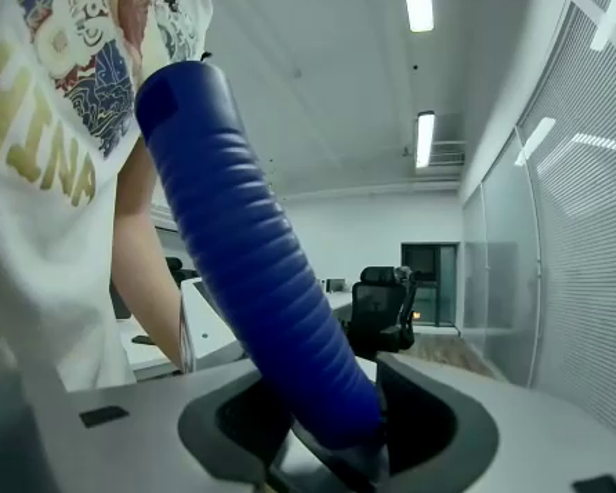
How far is pixel [341, 142] located from the blue grip at [253, 286] (m)? Digits only.
4.33
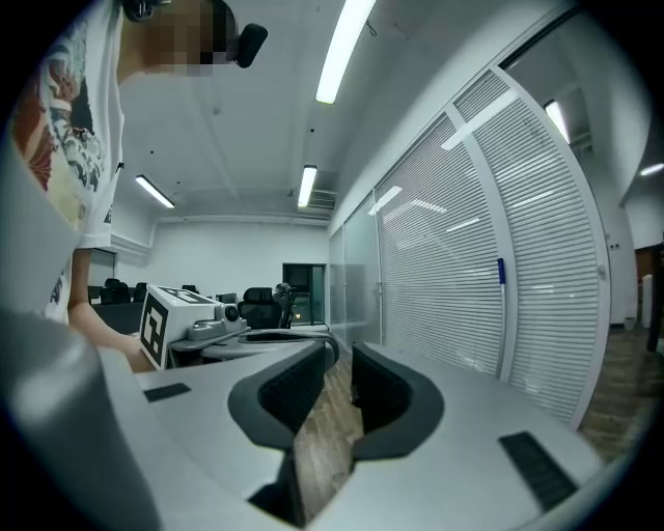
How far is pixel [312, 288] located from pixel [300, 158] (m)? Digits only.
3.31
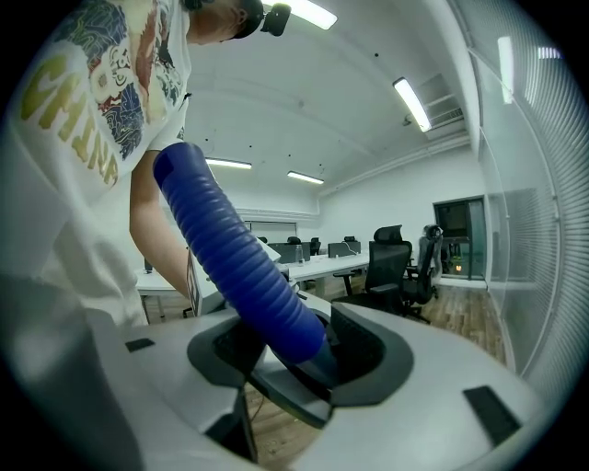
How far is pixel [411, 217] located from pixel [266, 175] (m)? Digits only.
4.59
